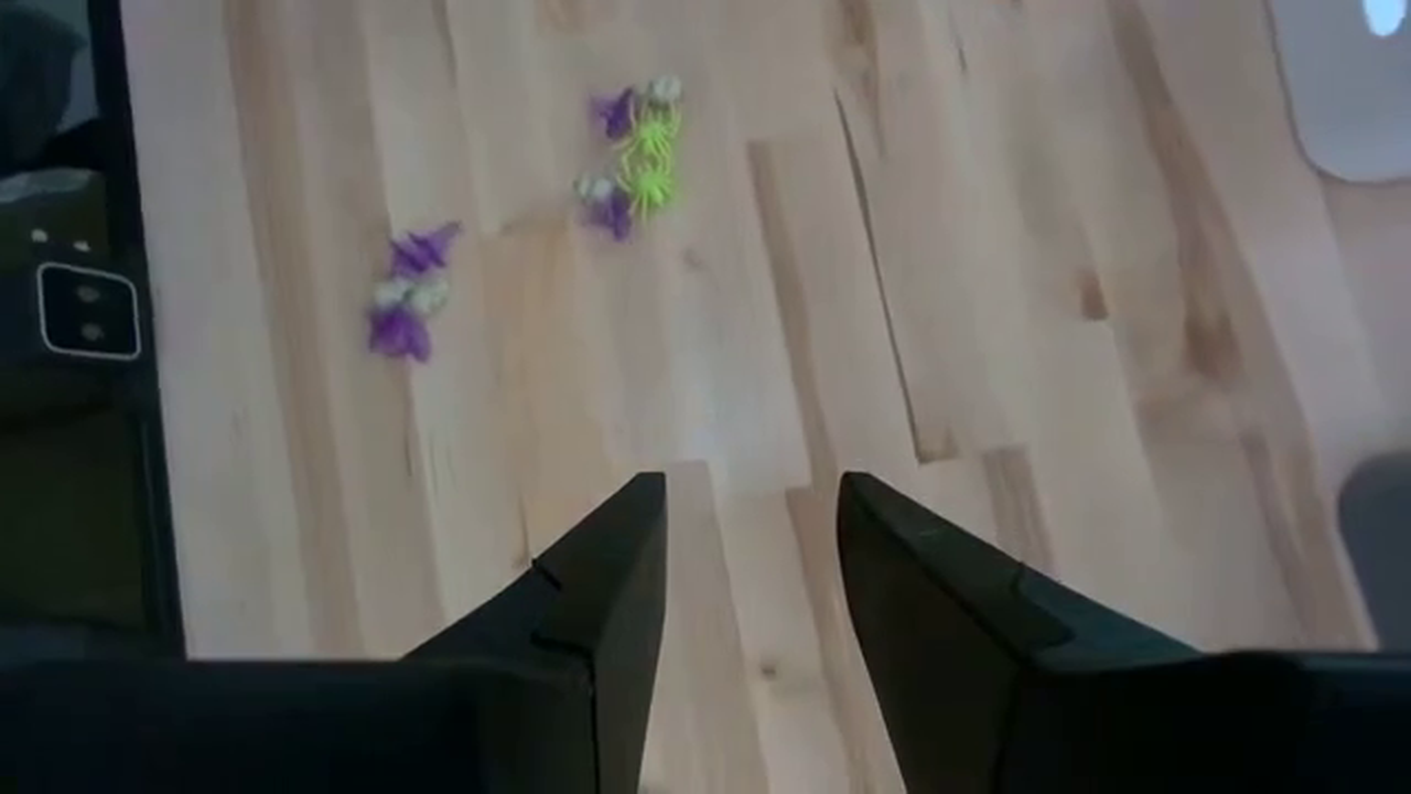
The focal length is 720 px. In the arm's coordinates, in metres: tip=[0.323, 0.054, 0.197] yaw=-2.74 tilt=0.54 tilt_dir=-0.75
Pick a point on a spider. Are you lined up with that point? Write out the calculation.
Spider: pixel (649, 175)
Going straight down, the gripper lands at: (837, 495)
Gap right in the image ≈ -0.081 m
Gap up in the image ≈ 0.144 m
Image right, in the arm's axes = (cos(yaw), sin(yaw)) = (cos(-2.74), sin(-2.74)) = (-0.920, -0.391)
Image up, in the arm's axes = (-sin(yaw), cos(yaw)) = (0.391, -0.920)
Move = gap right · image right + gap up · image up = -0.081 · (-0.920, -0.391) + 0.144 · (0.391, -0.920) = (0.131, -0.101) m
Goal = tip + move = (0.323, 0.054) + (0.131, -0.101) = (0.454, -0.047) m
Length of the move = √(0.131² + (-0.101)²) = 0.165 m
Lined up (within 0.02 m)? 0.165 ≥ 0.02, so no
